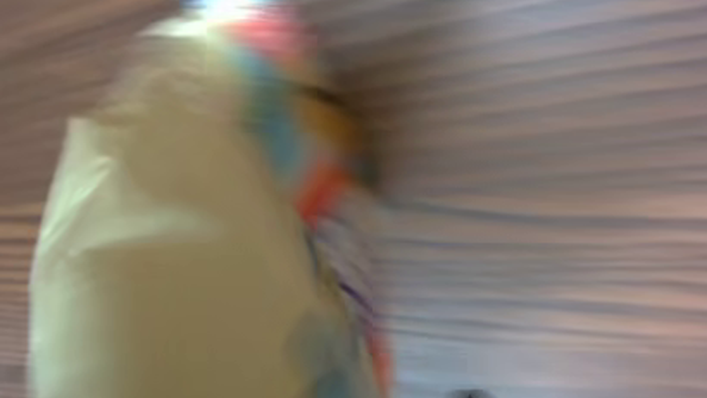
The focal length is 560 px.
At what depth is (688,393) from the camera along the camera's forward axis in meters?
0.198

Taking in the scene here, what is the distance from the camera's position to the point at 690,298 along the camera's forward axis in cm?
18.9

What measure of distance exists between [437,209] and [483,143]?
1.04 inches

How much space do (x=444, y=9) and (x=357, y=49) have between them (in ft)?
0.095

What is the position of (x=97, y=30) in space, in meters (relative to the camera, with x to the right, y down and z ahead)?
(-0.089, -0.059, 0.192)

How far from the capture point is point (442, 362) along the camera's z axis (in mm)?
207

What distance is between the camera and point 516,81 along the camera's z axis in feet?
0.587

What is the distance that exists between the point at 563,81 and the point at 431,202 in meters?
0.055

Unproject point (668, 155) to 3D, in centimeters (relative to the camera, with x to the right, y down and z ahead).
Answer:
(9.7, -1.3, 17.9)

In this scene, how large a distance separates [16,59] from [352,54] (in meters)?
0.124

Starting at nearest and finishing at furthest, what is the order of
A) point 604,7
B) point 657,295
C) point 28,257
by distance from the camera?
point 604,7
point 657,295
point 28,257

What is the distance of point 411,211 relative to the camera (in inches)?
7.63

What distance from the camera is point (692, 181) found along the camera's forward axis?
0.180m

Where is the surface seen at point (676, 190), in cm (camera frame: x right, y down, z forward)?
(10.1, -0.3, 18.1)

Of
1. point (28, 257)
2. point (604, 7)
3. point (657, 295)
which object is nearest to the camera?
point (604, 7)

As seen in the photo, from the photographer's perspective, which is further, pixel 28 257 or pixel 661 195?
pixel 28 257

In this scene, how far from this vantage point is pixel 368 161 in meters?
0.191

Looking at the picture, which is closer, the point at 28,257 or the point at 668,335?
the point at 668,335

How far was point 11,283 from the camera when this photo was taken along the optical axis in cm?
22.4

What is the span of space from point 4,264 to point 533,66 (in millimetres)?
216

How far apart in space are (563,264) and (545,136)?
44mm

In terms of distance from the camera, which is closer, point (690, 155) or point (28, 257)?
point (690, 155)

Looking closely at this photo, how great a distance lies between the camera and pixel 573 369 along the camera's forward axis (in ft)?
0.660
